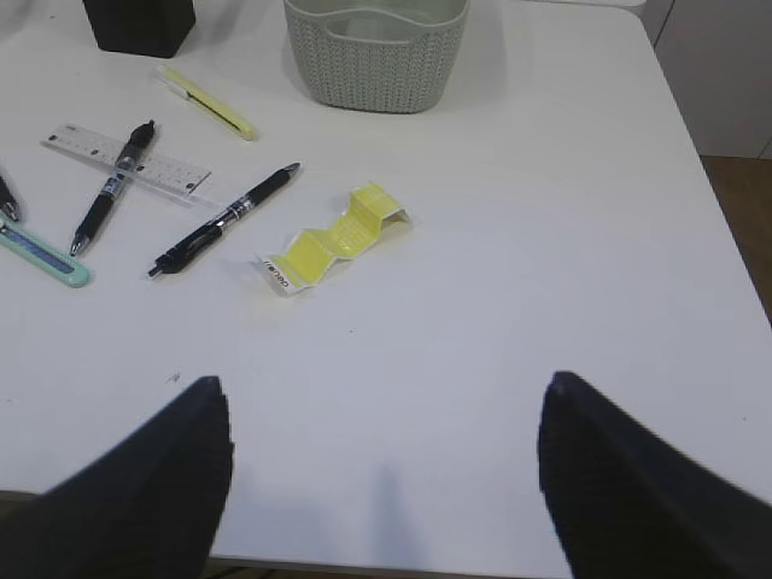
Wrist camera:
<question>Side of the paper near 311,255 with respect to the end effector: left or right?</question>
<answer>Left</answer>
<question>How far in front of the end effector tip, along its axis, is the paper near 311,255, in millimeters?</question>
<answer>Approximately 287 mm</answer>
